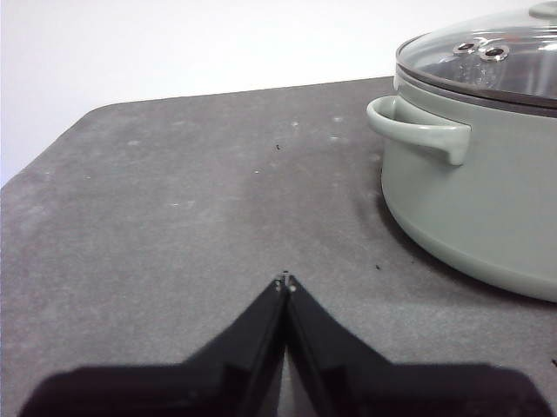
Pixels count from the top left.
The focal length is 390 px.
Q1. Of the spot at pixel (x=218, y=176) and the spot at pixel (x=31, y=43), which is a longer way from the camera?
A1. In terms of distance to the camera, between the spot at pixel (x=218, y=176) and the spot at pixel (x=31, y=43) the larger belongs to the spot at pixel (x=31, y=43).

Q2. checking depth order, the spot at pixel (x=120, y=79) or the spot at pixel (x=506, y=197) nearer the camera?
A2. Looking at the spot at pixel (x=120, y=79) and the spot at pixel (x=506, y=197), what sits nearer the lens is the spot at pixel (x=506, y=197).

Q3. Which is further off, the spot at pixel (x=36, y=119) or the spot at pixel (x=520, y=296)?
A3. Between the spot at pixel (x=36, y=119) and the spot at pixel (x=520, y=296), the one lying at greater depth is the spot at pixel (x=36, y=119).

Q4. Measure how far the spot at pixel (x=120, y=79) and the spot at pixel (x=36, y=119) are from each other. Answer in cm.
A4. Between the spot at pixel (x=120, y=79) and the spot at pixel (x=36, y=119), the distance is 18.3 centimetres.

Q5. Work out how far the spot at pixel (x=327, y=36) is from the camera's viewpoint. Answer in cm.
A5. The spot at pixel (x=327, y=36) lies at roughly 73.6 centimetres from the camera.

